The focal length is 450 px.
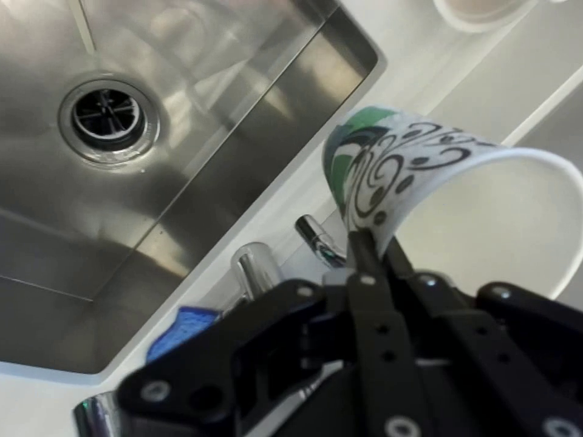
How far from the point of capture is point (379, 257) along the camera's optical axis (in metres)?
0.154

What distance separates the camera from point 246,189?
0.553m

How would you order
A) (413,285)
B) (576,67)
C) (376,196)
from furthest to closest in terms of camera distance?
(576,67) > (376,196) > (413,285)

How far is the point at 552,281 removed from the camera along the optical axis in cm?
18.5

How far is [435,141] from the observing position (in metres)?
0.167

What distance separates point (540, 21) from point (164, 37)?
1.349 feet

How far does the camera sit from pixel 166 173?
639 millimetres

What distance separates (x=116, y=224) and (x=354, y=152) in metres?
0.540

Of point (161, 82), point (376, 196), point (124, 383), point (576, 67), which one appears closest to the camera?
point (124, 383)

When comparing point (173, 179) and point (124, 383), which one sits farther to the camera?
point (173, 179)

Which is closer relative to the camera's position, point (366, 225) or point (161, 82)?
point (366, 225)

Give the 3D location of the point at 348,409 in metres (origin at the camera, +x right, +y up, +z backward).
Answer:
(0.011, -0.035, -0.083)

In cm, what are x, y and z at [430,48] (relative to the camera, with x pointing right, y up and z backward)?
(14.9, 18.2, -47.8)

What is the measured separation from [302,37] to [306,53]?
1.8 centimetres

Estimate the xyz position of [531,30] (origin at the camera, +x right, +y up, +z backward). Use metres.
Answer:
(0.246, 0.194, -0.459)

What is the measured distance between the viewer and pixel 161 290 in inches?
24.65

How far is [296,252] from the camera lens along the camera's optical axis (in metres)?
0.580

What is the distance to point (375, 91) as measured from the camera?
1.580ft

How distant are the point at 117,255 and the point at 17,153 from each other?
20.8 centimetres

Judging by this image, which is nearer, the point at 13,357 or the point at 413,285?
the point at 413,285

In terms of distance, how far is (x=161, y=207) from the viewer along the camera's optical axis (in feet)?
2.191

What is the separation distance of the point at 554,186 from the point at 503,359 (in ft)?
0.362

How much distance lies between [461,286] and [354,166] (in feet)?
0.248
